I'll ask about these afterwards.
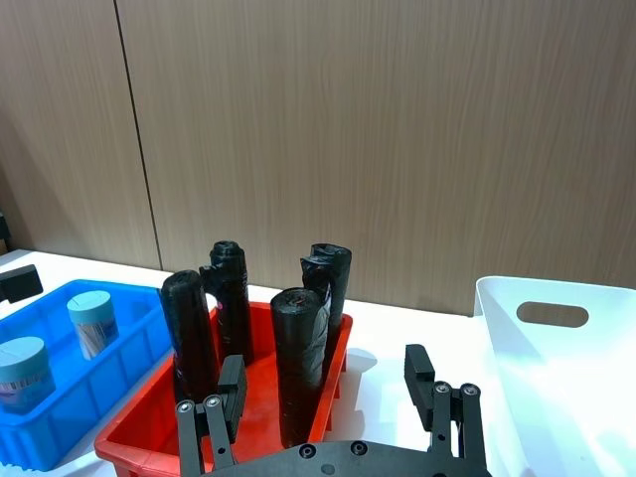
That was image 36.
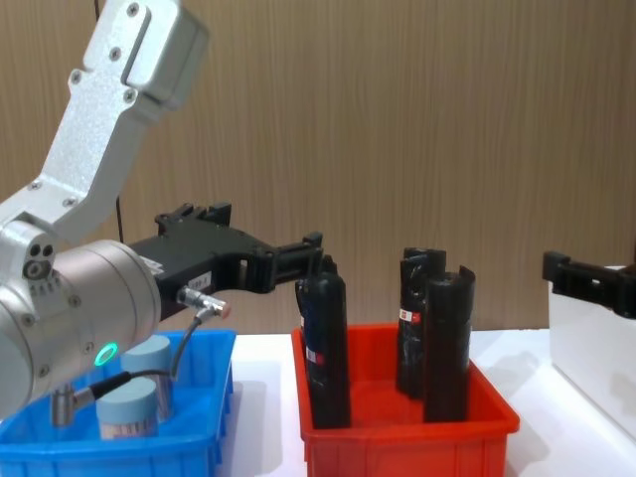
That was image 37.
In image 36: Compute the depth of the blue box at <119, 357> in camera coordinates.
437 mm.
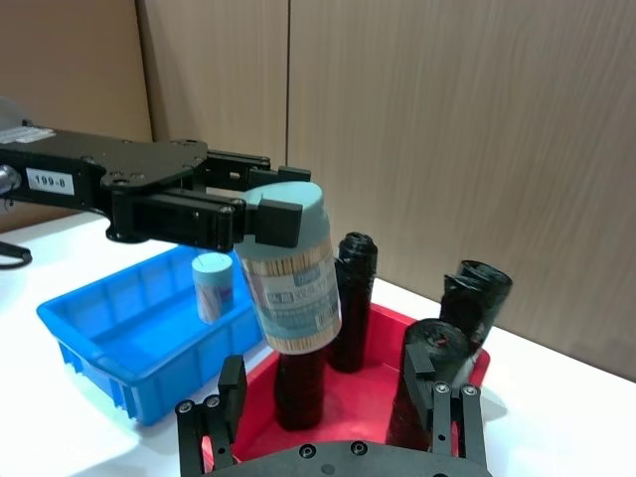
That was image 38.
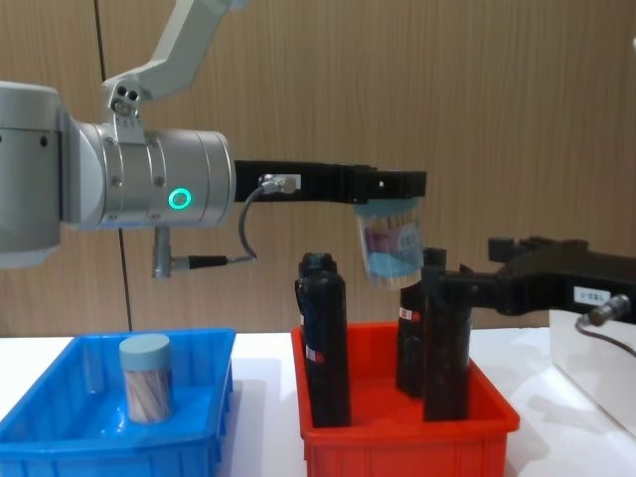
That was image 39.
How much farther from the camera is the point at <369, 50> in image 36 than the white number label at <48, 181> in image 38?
348 mm.
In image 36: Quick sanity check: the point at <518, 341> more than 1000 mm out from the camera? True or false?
False.
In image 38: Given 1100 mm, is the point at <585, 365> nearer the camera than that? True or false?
True.
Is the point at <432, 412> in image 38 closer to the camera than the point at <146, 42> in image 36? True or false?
True.
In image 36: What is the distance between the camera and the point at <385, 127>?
547 mm.
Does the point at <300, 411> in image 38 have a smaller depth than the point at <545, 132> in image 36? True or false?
True.
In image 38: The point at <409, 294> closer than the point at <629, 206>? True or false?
False.
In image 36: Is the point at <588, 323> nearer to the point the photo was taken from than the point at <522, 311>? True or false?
True.
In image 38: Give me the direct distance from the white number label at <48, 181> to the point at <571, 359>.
577 mm.
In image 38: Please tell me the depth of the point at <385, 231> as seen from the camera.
613 mm.
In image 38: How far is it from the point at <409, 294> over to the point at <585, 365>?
240 mm.
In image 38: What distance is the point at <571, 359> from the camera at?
494 mm.
